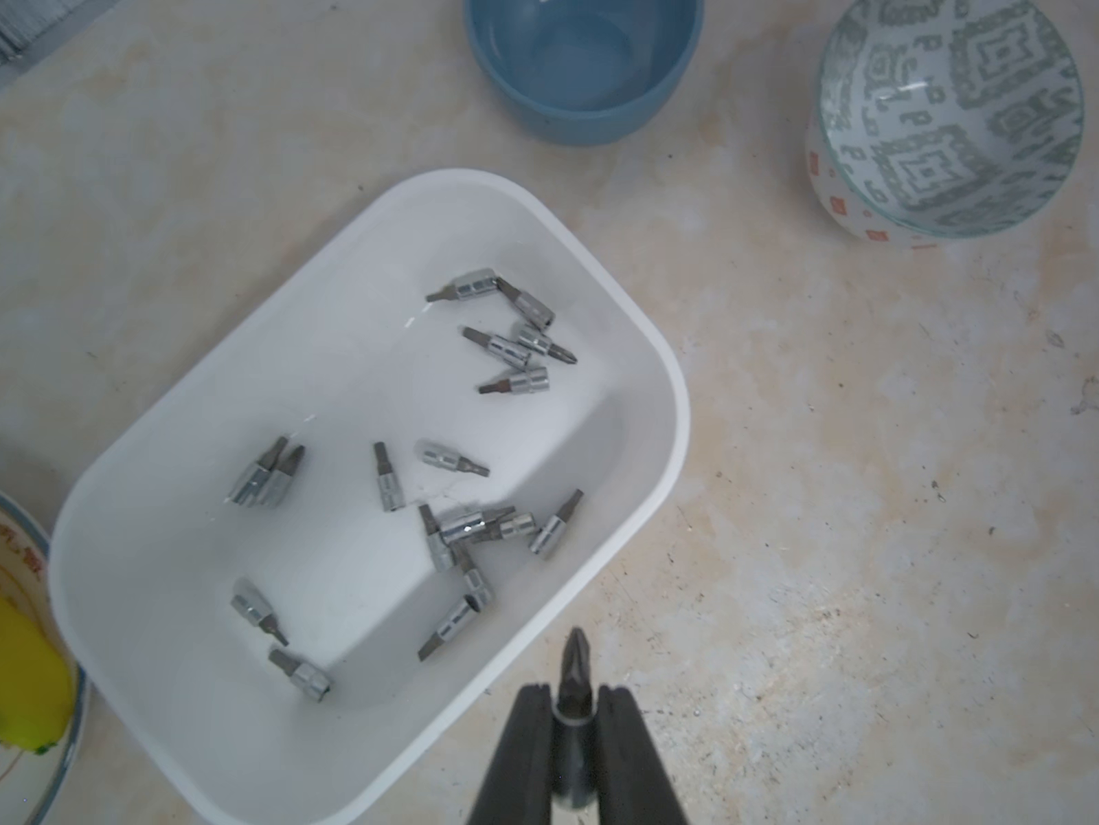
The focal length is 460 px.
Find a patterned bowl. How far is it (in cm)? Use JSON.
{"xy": [941, 122], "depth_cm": 23.2}
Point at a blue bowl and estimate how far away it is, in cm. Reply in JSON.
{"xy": [584, 63], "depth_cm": 25.3}
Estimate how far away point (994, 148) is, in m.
0.216
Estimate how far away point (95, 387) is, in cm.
24.2
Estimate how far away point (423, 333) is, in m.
0.244
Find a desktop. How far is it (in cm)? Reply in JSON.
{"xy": [885, 500], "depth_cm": 23.8}
